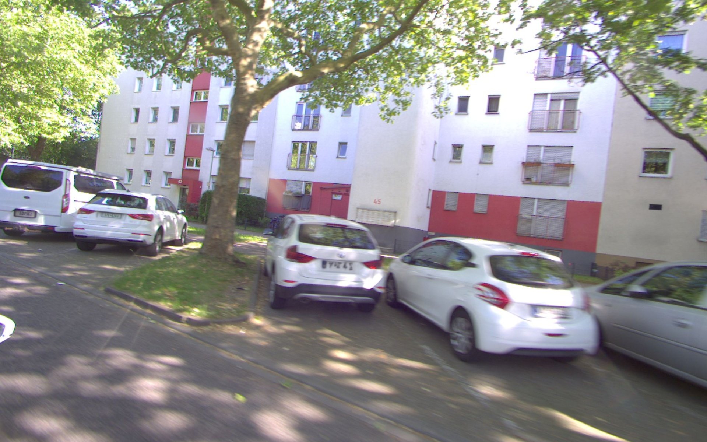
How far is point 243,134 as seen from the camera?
7.98 m

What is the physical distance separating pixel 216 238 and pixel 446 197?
16.3 meters

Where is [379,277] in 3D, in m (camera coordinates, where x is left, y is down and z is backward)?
(-0.38, 0.69, -5.61)

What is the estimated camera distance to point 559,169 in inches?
762

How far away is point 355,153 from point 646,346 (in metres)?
16.4

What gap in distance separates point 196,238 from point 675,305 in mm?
14561

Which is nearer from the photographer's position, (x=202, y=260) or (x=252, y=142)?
(x=202, y=260)

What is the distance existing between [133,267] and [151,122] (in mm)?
30974

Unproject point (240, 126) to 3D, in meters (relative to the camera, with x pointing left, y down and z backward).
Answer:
(2.49, -2.18, -7.88)

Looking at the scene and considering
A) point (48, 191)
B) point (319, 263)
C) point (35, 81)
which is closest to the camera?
point (319, 263)

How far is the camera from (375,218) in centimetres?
1875

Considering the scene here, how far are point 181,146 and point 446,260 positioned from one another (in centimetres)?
3125

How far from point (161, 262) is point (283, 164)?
762 inches

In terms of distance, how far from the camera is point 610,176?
721 inches

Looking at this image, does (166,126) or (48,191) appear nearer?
(48,191)

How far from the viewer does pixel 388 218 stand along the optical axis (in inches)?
727

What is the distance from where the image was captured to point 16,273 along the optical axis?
6.41 m

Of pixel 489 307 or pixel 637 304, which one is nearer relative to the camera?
pixel 489 307

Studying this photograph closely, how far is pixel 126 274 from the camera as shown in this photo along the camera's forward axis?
672 centimetres

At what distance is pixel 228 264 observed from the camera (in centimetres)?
798

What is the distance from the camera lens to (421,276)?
19.0 feet

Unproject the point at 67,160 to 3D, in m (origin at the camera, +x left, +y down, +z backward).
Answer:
(37.64, -8.94, -47.53)

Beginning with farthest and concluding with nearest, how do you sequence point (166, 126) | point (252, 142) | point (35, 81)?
1. point (166, 126)
2. point (252, 142)
3. point (35, 81)
